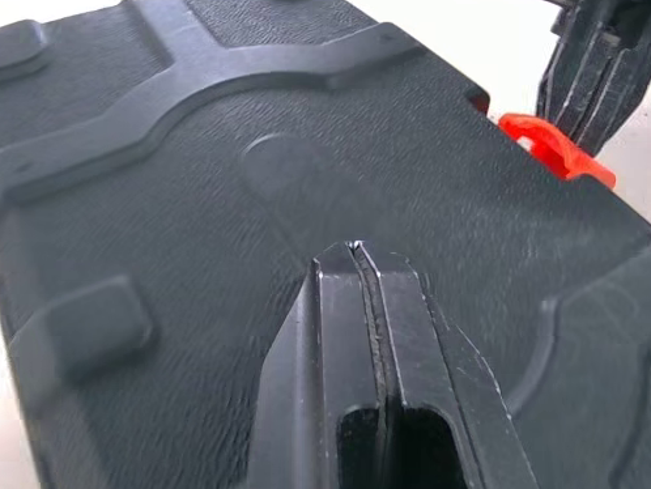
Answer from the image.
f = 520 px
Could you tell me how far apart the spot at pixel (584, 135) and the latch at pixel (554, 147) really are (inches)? ~1.2 in.
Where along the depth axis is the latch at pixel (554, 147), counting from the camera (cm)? ~15.1 cm.
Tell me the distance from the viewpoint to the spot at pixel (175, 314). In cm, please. ~10.3 cm.
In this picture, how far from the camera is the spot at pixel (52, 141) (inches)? ~5.1 in.
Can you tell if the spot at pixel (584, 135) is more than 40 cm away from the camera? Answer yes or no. No.
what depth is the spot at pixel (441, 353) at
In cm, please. ~6.7 cm.
